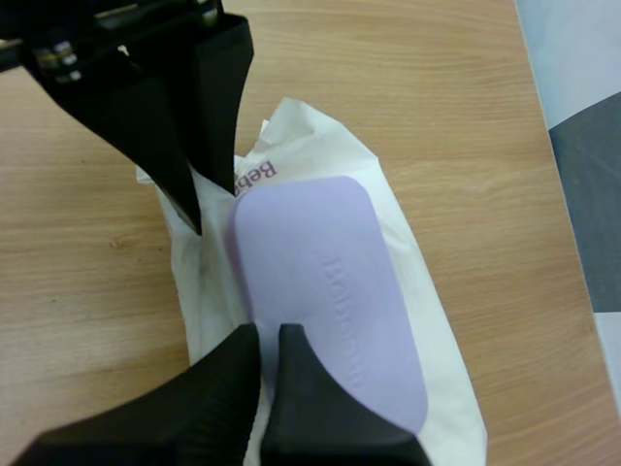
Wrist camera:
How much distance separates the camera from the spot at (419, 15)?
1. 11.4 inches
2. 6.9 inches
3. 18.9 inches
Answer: 1.
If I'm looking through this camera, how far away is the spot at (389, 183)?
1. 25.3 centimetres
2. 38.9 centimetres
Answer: 1.
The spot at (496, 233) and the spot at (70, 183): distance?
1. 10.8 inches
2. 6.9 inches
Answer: 1.
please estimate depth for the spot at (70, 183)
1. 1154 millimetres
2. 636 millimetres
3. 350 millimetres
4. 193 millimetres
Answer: 4.
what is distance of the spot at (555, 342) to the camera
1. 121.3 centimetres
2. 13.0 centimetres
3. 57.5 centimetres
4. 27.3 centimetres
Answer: 4.
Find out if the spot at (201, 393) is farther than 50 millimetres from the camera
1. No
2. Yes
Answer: 2.
